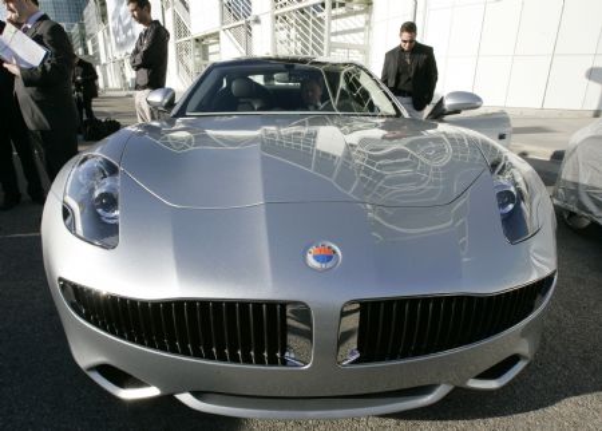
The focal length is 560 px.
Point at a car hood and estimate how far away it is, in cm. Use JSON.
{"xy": [303, 161], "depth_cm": 224.6}
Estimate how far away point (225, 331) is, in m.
1.757
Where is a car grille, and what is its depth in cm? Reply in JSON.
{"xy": [201, 325], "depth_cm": 175.7}
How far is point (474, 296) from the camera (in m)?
1.794
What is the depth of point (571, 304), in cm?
298.0
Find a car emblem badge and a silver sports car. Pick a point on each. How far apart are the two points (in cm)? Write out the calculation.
Car emblem badge: pixel (323, 256), depth ≈ 177.7 cm
Silver sports car: pixel (298, 246), depth ≈ 180.6 cm
Gap in the image plane ≈ 8.2 cm
Depth gap = 180.6 − 177.7 = 2.9 cm
Straight-line distance = √(gap in the image plane² + depth gap²) = √(8.2² + 2.9²) = 8.7 cm
